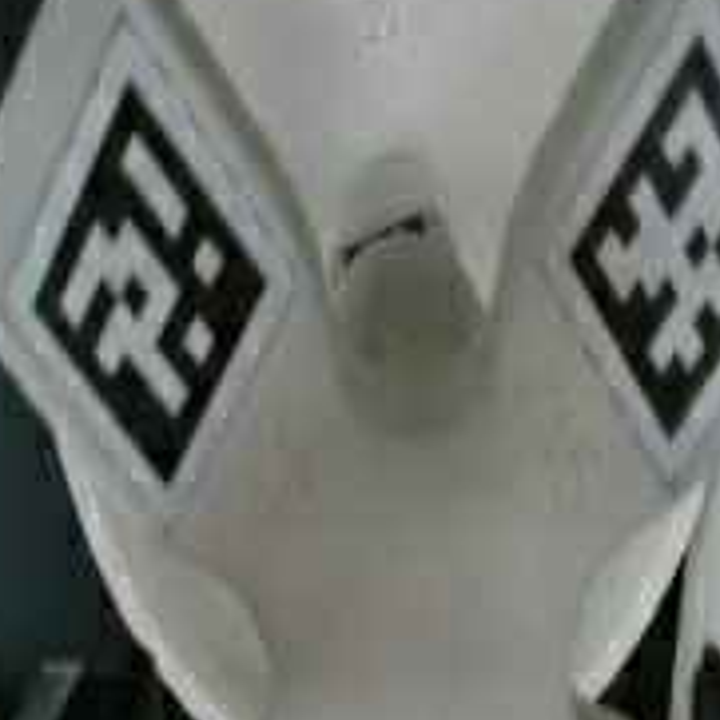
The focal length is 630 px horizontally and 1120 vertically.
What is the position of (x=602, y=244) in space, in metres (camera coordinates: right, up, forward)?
(0.029, 0.008, 0.075)

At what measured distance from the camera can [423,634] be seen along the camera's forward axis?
0.275 ft

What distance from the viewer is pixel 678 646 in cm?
21.8

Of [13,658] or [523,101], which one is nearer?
[523,101]

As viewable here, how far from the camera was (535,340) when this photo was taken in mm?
77

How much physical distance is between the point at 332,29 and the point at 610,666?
5.57 inches

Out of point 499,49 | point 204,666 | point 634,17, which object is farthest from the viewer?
point 204,666

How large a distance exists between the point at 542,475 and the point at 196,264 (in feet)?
0.150

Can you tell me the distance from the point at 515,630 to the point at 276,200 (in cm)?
4.5

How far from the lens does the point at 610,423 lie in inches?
3.09

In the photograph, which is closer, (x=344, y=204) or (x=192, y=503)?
(x=192, y=503)

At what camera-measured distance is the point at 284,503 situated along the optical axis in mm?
81

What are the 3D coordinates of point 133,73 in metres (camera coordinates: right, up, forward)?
(-0.026, 0.018, 0.074)

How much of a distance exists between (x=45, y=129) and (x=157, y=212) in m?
0.013

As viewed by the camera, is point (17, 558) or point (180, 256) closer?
point (180, 256)

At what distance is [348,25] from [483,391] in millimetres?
116

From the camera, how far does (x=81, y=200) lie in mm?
76

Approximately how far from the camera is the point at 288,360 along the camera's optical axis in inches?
3.07

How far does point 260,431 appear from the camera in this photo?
8.0cm

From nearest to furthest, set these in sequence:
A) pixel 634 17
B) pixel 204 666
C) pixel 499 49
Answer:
1. pixel 634 17
2. pixel 499 49
3. pixel 204 666

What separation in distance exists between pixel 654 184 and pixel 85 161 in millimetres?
67

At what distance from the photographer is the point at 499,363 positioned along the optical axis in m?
0.078

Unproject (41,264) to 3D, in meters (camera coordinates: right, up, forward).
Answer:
(-0.038, 0.006, 0.078)
